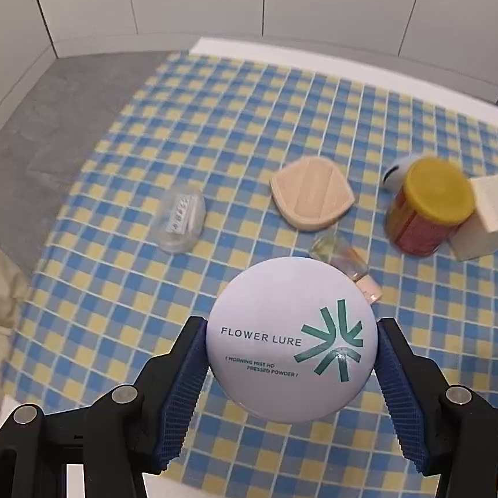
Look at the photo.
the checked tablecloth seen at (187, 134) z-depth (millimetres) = 324
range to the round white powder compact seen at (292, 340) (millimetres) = 109
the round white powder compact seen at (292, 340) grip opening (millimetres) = 56
